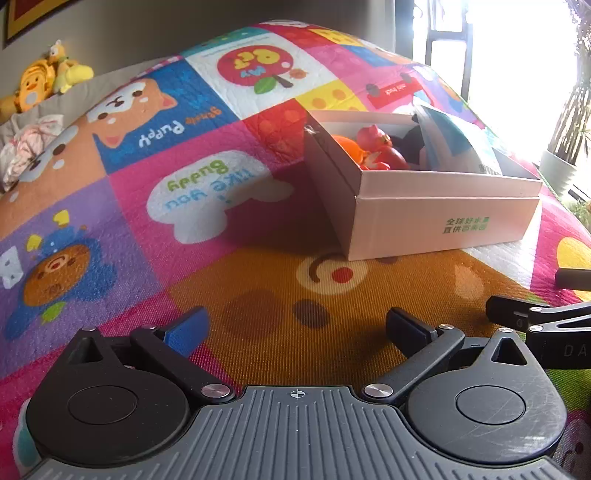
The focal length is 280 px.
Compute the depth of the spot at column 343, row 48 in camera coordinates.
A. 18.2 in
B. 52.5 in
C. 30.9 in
A

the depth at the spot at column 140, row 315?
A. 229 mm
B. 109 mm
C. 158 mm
C

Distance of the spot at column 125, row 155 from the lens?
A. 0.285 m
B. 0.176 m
A

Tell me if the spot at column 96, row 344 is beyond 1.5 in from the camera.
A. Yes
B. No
A

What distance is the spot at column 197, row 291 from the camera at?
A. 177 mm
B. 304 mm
A

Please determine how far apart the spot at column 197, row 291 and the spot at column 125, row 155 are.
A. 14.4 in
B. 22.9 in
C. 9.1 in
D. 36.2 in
C

